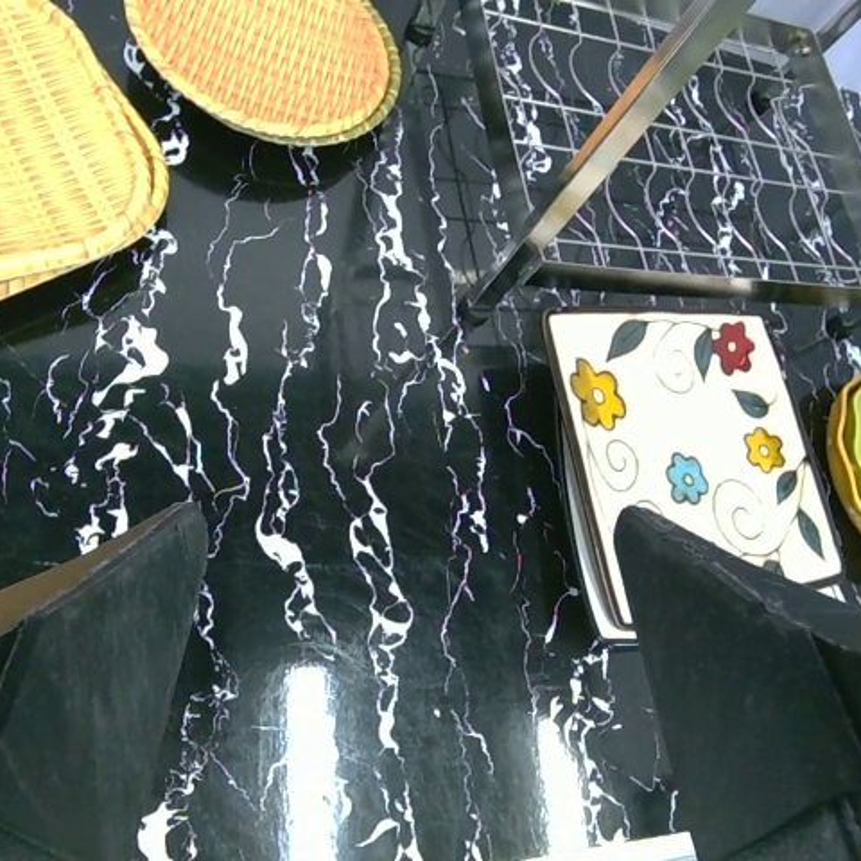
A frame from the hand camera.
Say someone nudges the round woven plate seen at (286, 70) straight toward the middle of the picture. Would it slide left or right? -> right
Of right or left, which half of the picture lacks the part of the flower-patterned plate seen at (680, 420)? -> left
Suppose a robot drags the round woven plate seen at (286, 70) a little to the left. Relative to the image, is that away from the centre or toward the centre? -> away from the centre
